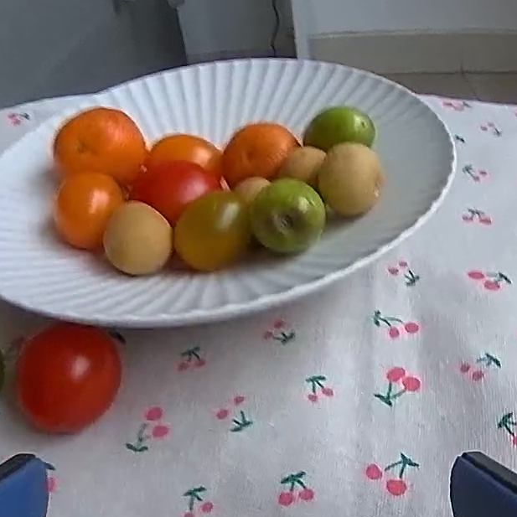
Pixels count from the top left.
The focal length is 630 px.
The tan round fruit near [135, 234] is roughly 0.026 m across.
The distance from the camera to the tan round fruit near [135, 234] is 0.225 m.
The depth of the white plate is 0.234 m.
